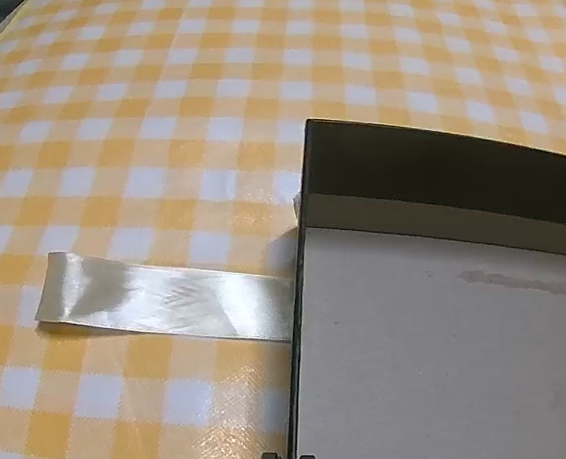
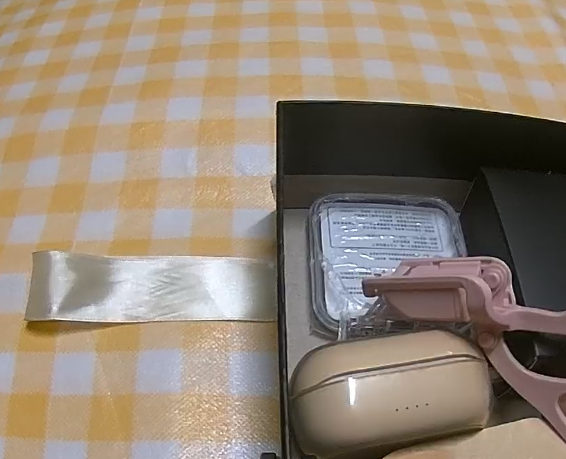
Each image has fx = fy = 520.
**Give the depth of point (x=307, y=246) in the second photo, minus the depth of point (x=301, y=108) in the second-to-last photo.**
-67 mm

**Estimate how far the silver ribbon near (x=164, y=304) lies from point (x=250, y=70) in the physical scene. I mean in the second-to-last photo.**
approx. 175 mm

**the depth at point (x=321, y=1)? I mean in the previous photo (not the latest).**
approx. 388 mm

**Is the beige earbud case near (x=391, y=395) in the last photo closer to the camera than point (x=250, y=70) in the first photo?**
yep

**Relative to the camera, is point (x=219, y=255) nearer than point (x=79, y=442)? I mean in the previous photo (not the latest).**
nope

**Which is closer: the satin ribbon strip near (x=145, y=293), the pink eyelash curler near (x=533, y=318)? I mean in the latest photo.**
the pink eyelash curler

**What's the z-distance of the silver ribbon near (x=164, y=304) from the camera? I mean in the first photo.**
approx. 223 mm

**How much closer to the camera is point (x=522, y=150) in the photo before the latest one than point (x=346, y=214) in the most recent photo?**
43 mm

